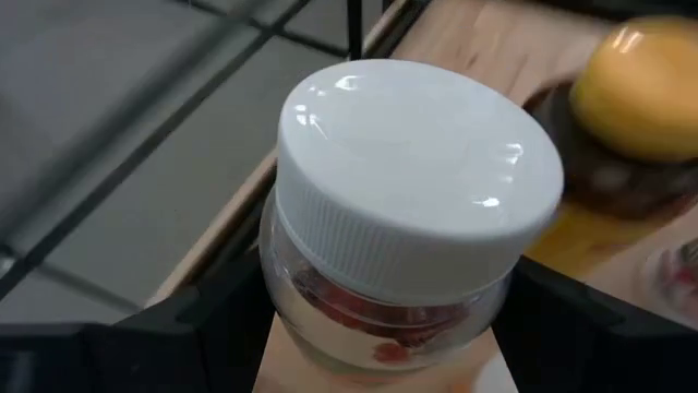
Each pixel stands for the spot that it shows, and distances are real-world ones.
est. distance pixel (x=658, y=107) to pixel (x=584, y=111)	2cm
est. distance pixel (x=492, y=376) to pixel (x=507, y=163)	17cm
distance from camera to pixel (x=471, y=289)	7cm
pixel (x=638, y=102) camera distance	11cm
